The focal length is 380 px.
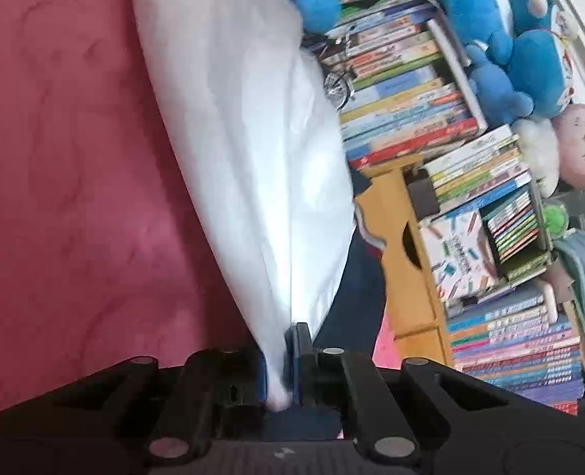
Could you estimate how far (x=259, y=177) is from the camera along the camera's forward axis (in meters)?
0.156

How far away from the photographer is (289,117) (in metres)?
0.191

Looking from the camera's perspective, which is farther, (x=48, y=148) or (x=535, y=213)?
(x=535, y=213)

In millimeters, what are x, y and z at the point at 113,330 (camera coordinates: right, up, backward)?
(-59, -31, -114)

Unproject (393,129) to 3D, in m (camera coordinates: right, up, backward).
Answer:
(0.157, 0.169, -0.569)

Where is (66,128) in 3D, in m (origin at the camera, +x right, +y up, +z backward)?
(-0.081, 0.040, -0.117)

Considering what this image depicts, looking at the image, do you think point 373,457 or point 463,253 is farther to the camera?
point 463,253

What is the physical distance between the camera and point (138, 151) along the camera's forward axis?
153mm

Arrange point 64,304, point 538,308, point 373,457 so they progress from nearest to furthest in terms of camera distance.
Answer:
point 373,457, point 64,304, point 538,308

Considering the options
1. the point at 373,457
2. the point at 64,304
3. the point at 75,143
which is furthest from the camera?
the point at 75,143

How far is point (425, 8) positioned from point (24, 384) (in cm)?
66.4

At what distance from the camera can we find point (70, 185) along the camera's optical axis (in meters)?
0.114

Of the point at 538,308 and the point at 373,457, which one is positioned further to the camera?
the point at 538,308

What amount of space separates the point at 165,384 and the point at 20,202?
70 millimetres

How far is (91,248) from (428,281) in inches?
19.48

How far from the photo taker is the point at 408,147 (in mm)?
536

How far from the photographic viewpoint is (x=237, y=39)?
172 millimetres

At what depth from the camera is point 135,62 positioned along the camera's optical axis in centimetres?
16.3

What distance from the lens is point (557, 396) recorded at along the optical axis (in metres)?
0.499

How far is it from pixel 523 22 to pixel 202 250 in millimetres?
644

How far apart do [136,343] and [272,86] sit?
0.450ft

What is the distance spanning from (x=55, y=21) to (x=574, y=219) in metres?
0.773

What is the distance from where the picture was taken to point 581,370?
518 mm
